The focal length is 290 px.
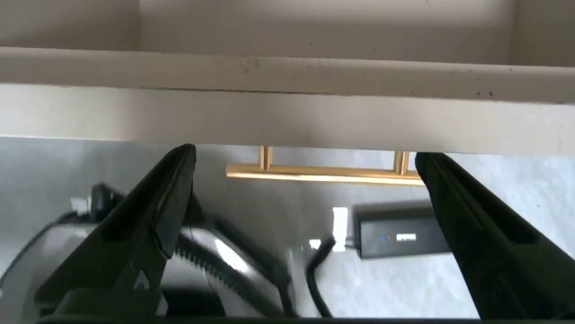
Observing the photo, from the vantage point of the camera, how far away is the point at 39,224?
1.445ft

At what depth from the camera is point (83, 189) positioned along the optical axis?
42.9 cm

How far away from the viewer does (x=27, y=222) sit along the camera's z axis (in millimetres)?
441

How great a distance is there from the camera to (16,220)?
442 mm

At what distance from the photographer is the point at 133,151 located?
0.421 metres

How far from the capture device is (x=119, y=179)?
1.398ft
